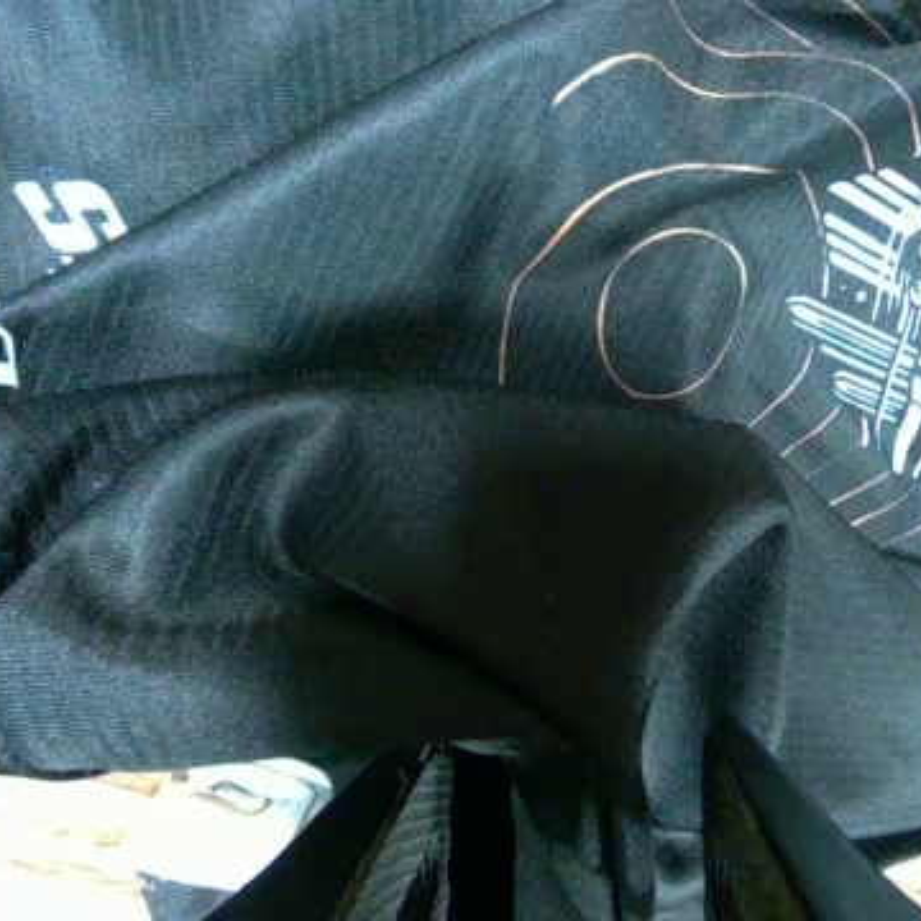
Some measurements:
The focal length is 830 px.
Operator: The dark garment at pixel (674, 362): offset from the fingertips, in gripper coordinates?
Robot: Right by 1.4 centimeters, up by 3.0 centimeters, forward by 4.9 centimeters
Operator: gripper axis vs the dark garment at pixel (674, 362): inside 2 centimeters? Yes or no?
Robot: No
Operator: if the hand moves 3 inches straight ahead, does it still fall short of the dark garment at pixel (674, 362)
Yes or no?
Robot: No
